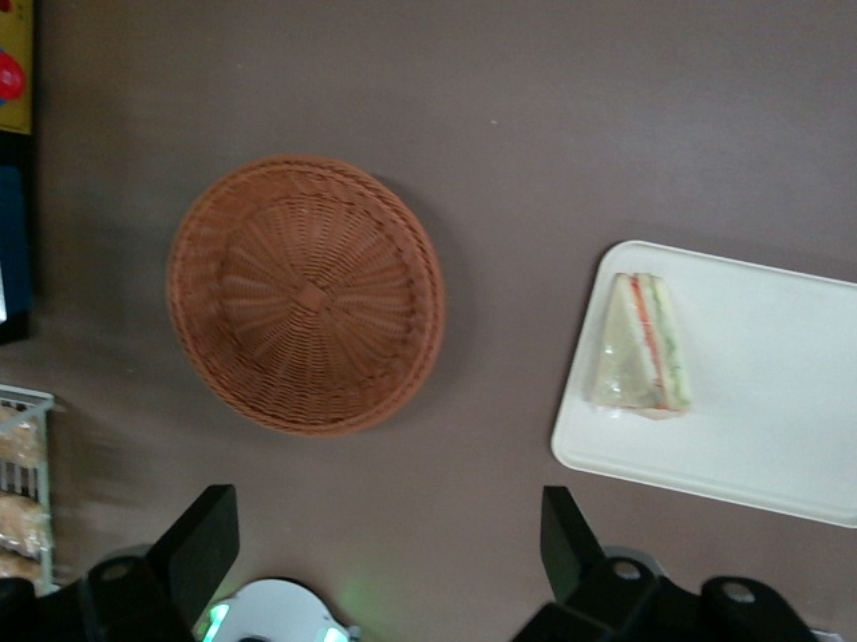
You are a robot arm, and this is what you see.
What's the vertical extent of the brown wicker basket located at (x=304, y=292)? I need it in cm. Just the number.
5.6
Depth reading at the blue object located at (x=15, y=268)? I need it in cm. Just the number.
53.4
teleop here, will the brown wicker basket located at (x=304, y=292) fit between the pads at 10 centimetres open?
No.
